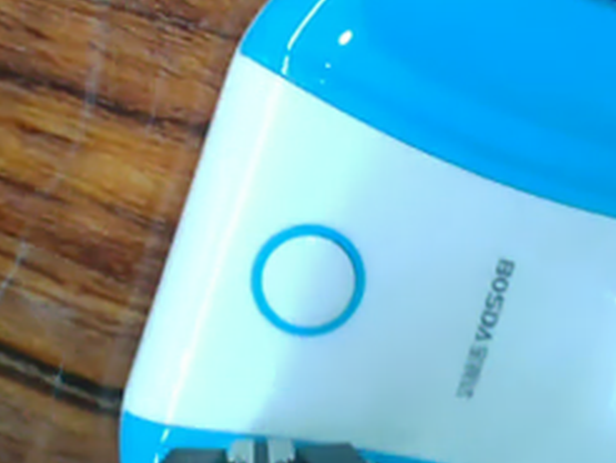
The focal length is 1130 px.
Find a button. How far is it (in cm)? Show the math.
Location: (306, 266)
Opposite edges: (254, 280), (364, 280)
Size in pixels = 364 - 254 = 110 px
Actual size ≈ 2.5 cm
Distance = focal length · actual size / size in pixels = 1130 · 2.5 / 110 = 25.7 cm
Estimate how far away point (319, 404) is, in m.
0.263
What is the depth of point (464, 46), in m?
0.265
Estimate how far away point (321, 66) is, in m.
0.258
